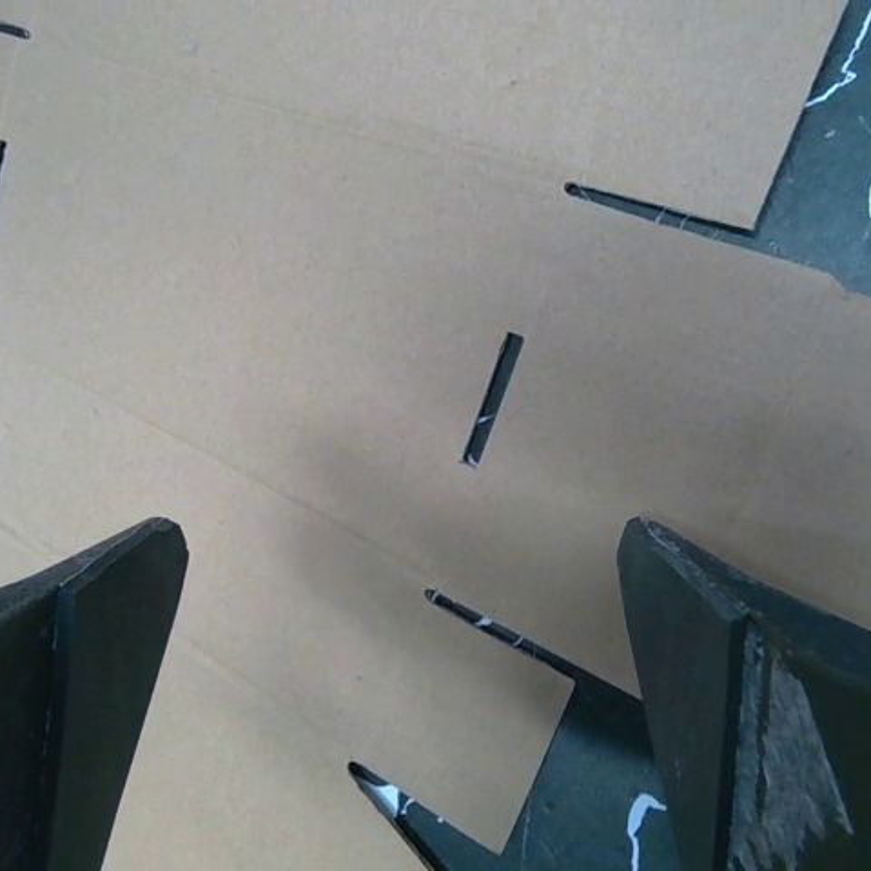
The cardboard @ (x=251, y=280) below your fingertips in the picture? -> No.
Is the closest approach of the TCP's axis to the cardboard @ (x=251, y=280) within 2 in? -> Yes.
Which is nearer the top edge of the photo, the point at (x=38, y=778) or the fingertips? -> The fingertips.
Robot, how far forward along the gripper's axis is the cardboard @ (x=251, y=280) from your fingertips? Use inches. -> 3.0 in.
